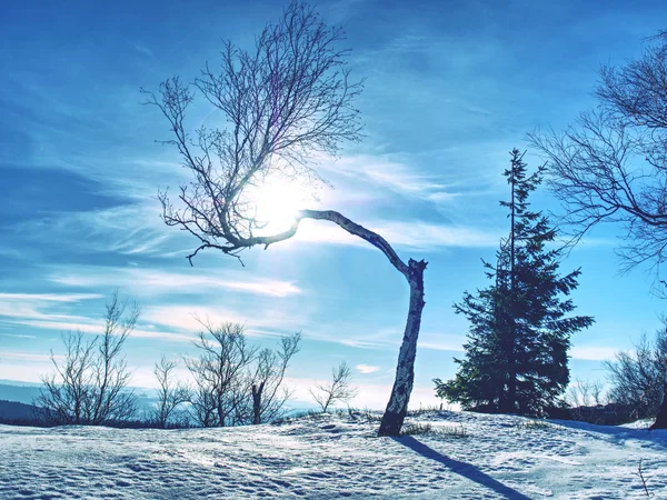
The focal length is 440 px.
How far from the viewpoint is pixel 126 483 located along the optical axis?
14.6 feet

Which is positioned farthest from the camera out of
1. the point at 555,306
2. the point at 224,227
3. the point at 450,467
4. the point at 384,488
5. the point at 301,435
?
the point at 555,306

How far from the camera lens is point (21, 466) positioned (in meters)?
4.68

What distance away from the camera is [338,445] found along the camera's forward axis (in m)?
7.51

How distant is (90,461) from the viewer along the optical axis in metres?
5.05

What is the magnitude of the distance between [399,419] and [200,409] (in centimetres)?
3512

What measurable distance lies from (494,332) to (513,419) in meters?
8.97

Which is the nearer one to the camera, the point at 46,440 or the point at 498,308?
the point at 46,440

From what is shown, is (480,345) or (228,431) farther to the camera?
(480,345)

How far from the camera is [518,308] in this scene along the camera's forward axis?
18.3 metres

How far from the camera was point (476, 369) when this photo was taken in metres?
18.2

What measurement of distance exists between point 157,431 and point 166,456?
4.16m

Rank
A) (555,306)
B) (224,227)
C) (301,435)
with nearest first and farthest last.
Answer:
(301,435)
(224,227)
(555,306)

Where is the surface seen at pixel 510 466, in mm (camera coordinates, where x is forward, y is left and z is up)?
(5734, -2295, -2798)

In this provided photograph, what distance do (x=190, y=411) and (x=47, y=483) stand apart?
38.6 metres

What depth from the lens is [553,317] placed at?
18.5 metres

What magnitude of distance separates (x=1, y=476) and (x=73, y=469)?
24.7 inches

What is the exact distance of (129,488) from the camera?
171 inches

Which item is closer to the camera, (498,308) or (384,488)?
(384,488)

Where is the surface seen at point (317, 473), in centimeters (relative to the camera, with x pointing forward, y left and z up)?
(536, 19, -271)

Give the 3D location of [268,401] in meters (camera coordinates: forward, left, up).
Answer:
(40.66, 5.97, -13.92)

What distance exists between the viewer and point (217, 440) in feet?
25.3

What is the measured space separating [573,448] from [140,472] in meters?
6.06
